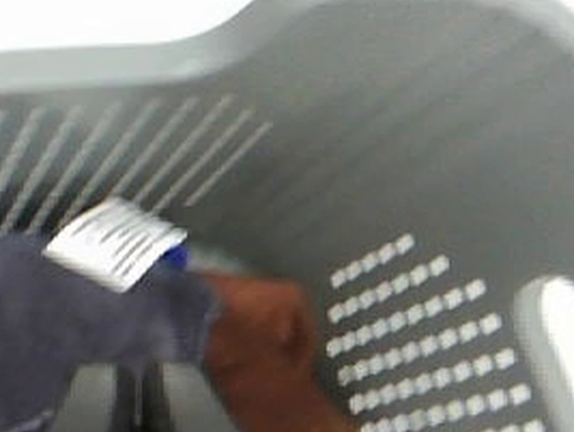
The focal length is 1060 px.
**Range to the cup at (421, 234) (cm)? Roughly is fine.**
not in frame

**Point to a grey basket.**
(458, 123)

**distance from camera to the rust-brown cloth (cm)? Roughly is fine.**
35

